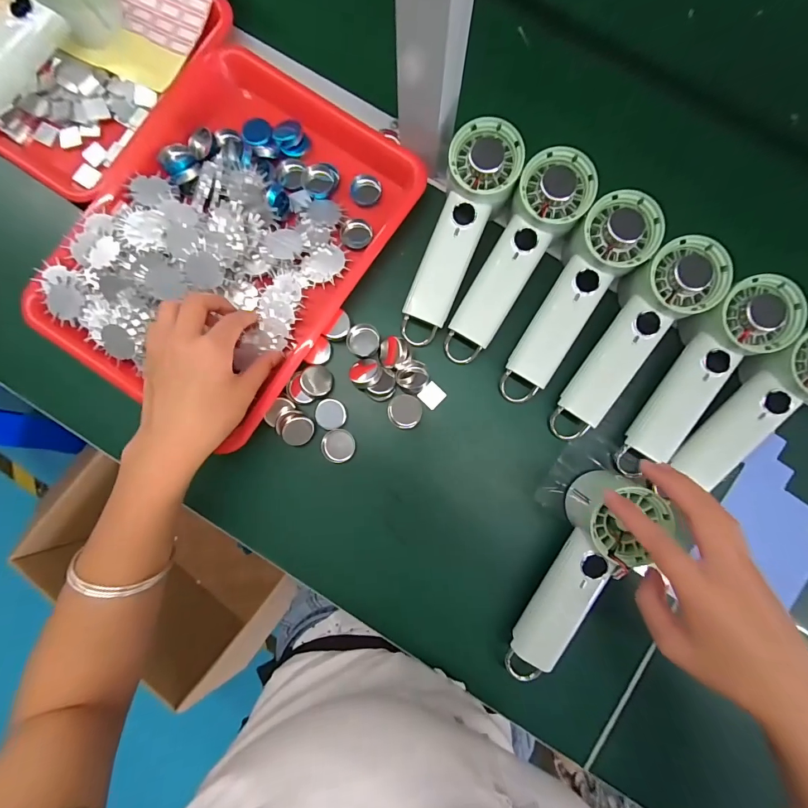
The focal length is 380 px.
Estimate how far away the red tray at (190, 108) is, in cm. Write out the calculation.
Opposite edges: (328, 102), (120, 390)
Real size: about 33.5 cm
Apparent size = sqrt((328 - 120)^2 + (390 - 102)^2) = 355 px
Distance from the camera = focal length * real size / apparent size = 380 * 33.5 / 355 = 35.9 cm
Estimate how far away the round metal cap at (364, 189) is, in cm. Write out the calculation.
Opposite edges: (365, 174), (365, 207)
Real size: about 3.3 cm
Apparent size = 207 - 174 = 33 px
Distance from the camera = focal length * real size / apparent size = 380 * 3.3 / 33 = 38.0 cm
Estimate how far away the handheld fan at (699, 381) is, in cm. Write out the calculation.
Opposite edges: (614, 465), (800, 288)
Real size: about 23.3 cm
Apparent size = sqrt((800 - 614)^2 + (465 - 288)^2) = 257 px
Distance from the camera = focal length * real size / apparent size = 380 * 23.3 / 257 = 34.5 cm
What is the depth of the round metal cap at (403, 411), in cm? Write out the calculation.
Opposite edges: (405, 393), (405, 430)
Real size: about 3.4 cm
Apparent size = 430 - 393 = 37 px
Distance from the camera = focal length * real size / apparent size = 380 * 3.4 / 37 = 34.9 cm
